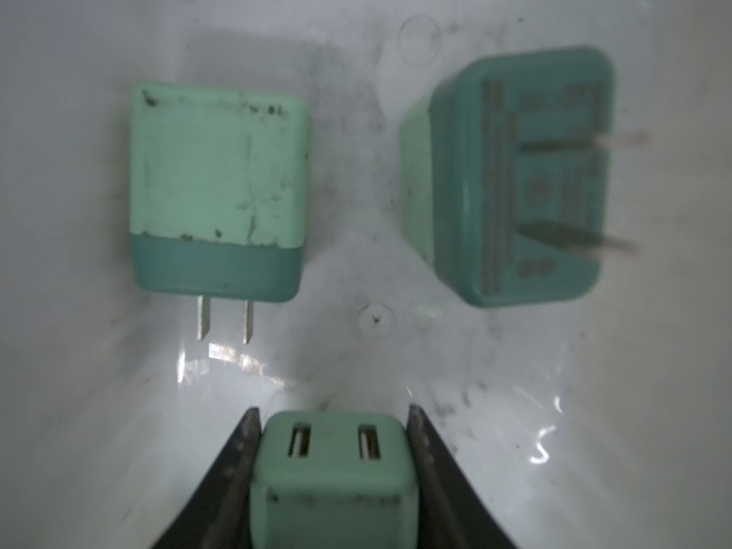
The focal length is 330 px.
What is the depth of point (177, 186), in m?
0.075
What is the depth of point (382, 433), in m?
0.083
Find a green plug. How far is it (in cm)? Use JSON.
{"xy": [220, 144], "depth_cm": 7.3}
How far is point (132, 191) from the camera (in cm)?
7.7
